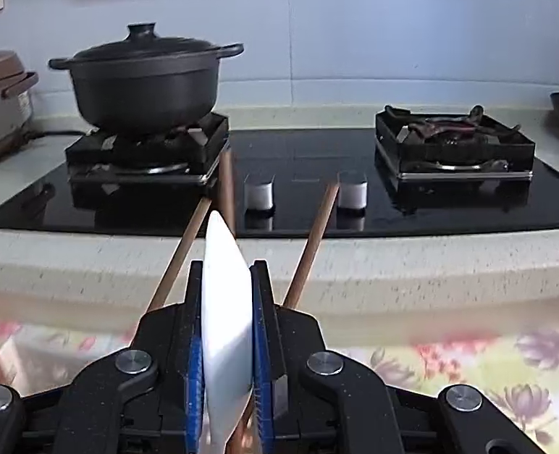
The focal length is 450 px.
> The spot at pixel (454, 350) and the spot at pixel (191, 177): which of them is farther from the lens?
The spot at pixel (191, 177).
> The floral tablecloth located at (529, 401) and the white spoon located at (224, 326): which of them is farther from the lens?
The floral tablecloth.
> The spot at pixel (511, 95) and the spot at pixel (101, 384): which of them is farther from the lens?
The spot at pixel (511, 95).
> The spot at pixel (61, 321) and the spot at pixel (35, 421): which of them is farther from the lens?
The spot at pixel (61, 321).
> Tell me how far into the scene the spot at pixel (116, 381) sits, measured from the camera.
2.9 inches.
